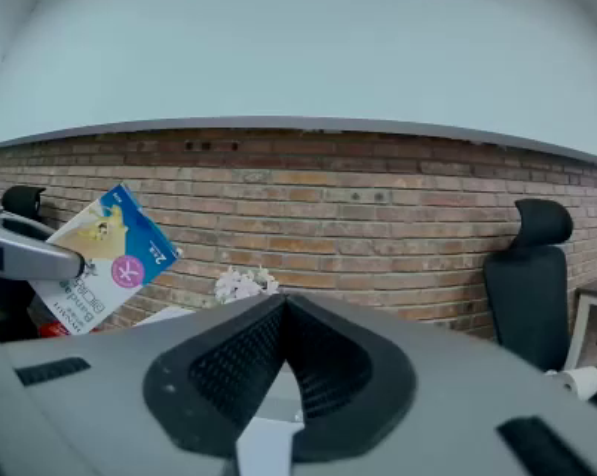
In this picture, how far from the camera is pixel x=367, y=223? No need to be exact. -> It's 78 cm away.
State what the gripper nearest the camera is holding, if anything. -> The gripper nearest the camera does not appear to be holding anything.
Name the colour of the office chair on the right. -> The chair on the right is black.
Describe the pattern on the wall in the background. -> Rows of reddish-brown bricks
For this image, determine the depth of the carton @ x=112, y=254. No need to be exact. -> Roughly 17 cm from the viewpoint.
